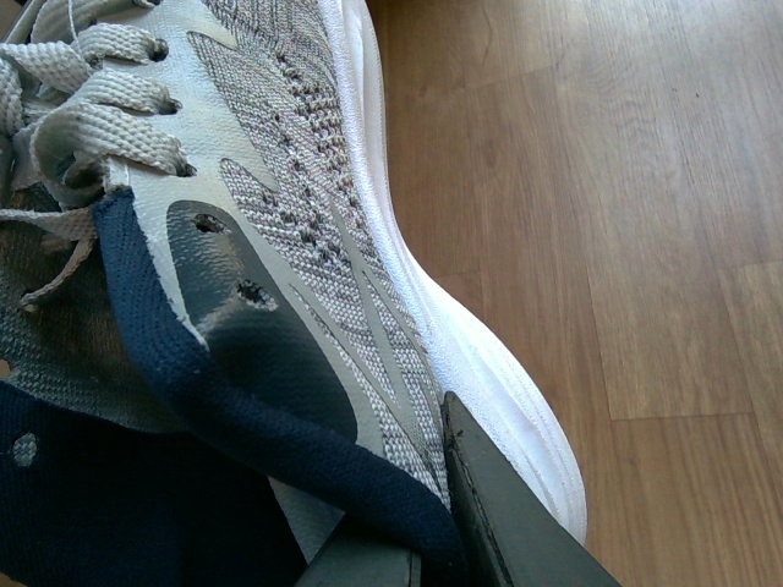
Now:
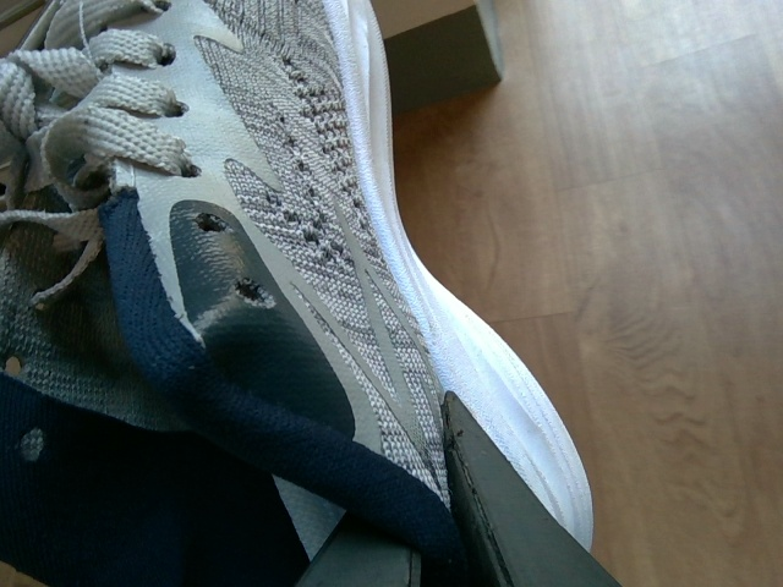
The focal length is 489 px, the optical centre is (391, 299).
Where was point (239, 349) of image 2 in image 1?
on the gripper
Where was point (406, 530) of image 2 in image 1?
on the gripper
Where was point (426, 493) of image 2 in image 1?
on the gripper
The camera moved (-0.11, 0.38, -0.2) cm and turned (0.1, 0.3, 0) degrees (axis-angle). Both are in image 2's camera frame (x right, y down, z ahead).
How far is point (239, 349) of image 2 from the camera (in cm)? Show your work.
Match in image 1: it moves with the camera, so can't triangulate
Estimated depth ≈ 6.2 cm
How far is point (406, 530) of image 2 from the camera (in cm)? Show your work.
Match in image 1: it moves with the camera, so can't triangulate
Estimated depth ≈ 6.2 cm
